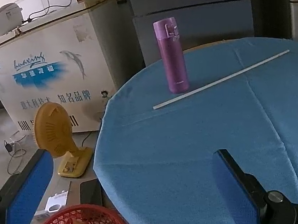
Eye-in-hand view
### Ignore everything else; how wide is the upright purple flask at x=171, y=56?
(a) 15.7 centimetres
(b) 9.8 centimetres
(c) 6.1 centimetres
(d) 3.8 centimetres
(c)

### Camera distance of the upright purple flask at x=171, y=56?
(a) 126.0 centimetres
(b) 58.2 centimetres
(b)

